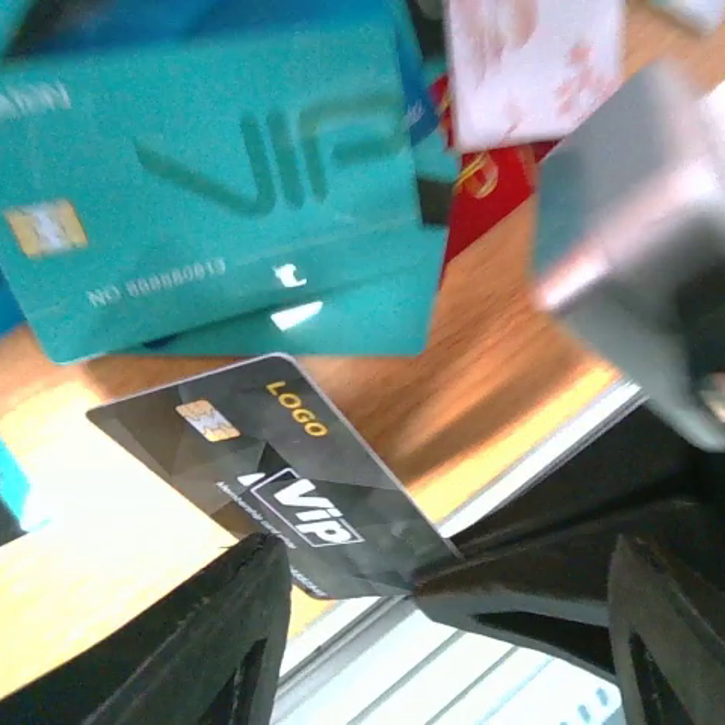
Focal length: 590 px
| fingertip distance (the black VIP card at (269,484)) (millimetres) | 55 |
